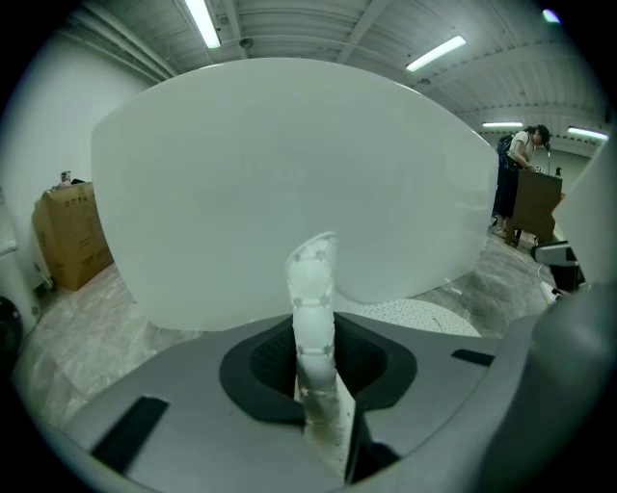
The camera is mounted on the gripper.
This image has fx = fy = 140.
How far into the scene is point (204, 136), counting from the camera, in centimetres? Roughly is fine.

17 centimetres.

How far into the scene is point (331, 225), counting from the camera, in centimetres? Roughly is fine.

27 centimetres.

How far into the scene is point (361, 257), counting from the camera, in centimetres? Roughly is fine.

32 centimetres.

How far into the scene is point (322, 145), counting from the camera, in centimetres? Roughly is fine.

21 centimetres.

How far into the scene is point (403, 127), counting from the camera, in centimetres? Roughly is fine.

21 centimetres.

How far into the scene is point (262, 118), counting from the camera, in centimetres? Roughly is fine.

18 centimetres.

